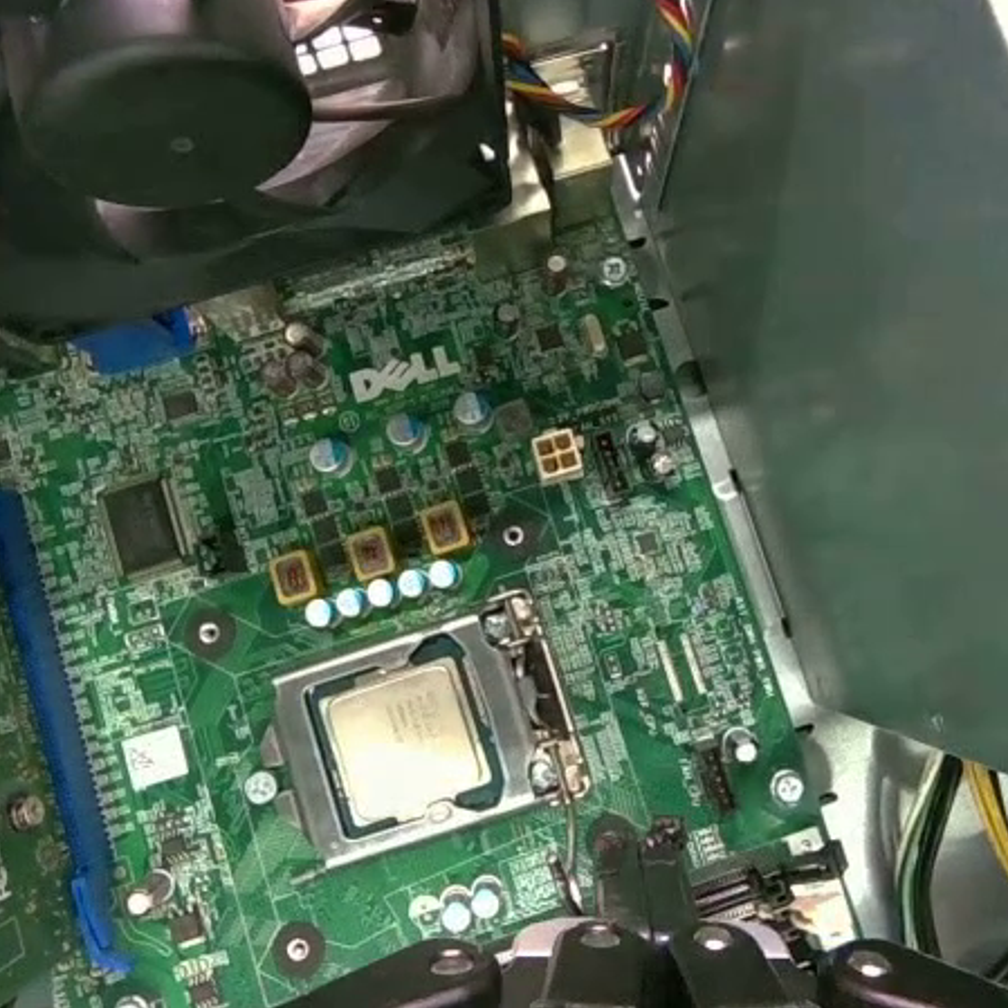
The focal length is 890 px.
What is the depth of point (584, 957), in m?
0.101
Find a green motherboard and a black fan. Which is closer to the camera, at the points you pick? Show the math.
Green motherboard: at (391, 582), depth ≈ 20.8 cm
Black fan: at (117, 153), depth ≈ 12.1 cm
Compare the depths: 12.1 < 20.8
Closer to the camera: black fan
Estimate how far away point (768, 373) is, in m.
0.179
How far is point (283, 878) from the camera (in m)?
0.204
